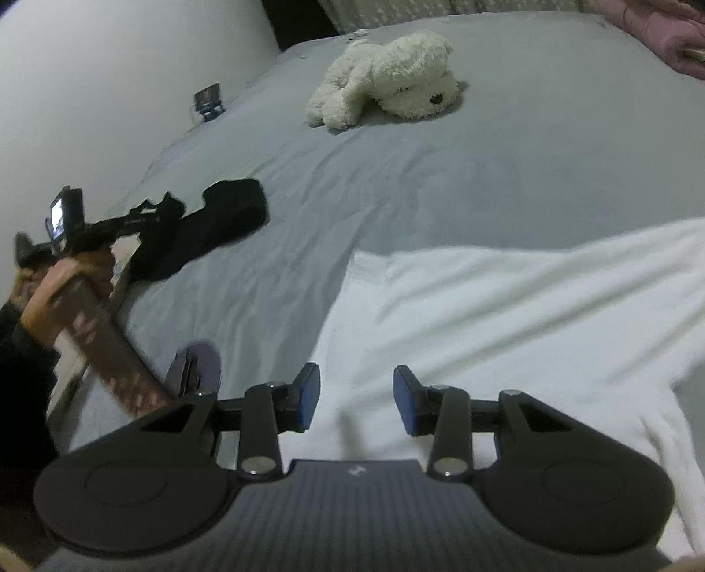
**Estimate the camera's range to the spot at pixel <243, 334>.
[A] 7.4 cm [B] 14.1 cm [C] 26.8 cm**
[C] 26.8 cm

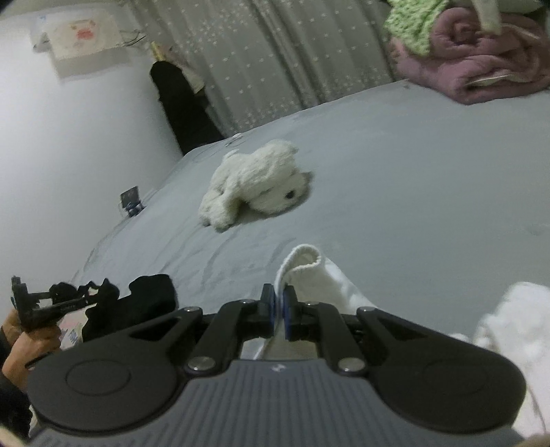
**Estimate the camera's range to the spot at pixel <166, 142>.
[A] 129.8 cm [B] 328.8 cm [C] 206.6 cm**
[C] 206.6 cm

